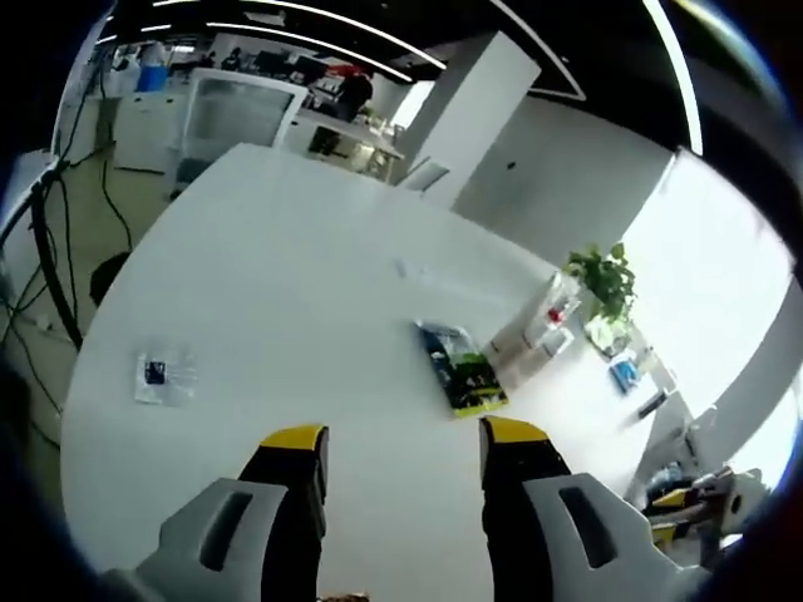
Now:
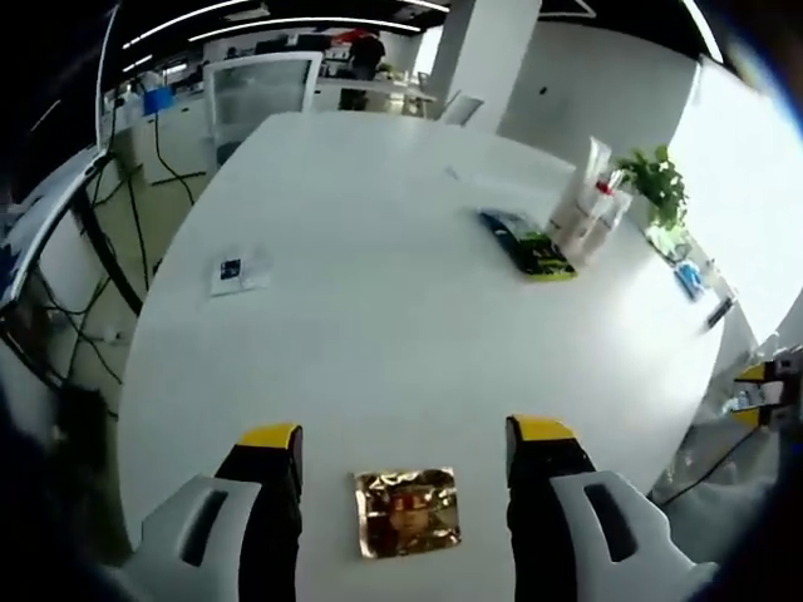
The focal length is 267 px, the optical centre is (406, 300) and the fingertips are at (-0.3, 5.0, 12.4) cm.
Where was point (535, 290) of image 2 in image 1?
[460, 424]
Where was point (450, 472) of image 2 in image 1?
[365, 596]
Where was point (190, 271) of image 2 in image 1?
[116, 358]
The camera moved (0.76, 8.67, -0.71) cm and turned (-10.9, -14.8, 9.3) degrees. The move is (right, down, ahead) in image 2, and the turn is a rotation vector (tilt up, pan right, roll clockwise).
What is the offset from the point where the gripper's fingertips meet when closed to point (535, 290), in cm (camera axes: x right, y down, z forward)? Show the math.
In image 1: (460, 424)
Lens distortion: too large to triangulate
Estimated depth ≈ 28.3 cm
Right of the camera ≈ 14.9 cm
Down from the camera ≈ -1.1 cm
Offset = (right, down, depth) − fingertips = (14.9, -1.1, 28.3) − (-0.3, 5.0, 12.4) = (15.2, -6.1, 15.9) cm
Would closing now pinch that exact spot? no
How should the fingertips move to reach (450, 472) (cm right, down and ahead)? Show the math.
In image 1: (365, 596)
Lens distortion: too large to triangulate
Estimated depth ≈ 14.6 cm
Right of the camera ≈ 2.9 cm
Down from the camera ≈ 11.3 cm
Offset = (right, down, depth) − fingertips = (2.9, 11.3, 14.6) − (-0.3, 5.0, 12.4) = (3.2, 6.3, 2.2) cm
Would closing now pinch that exact spot? no
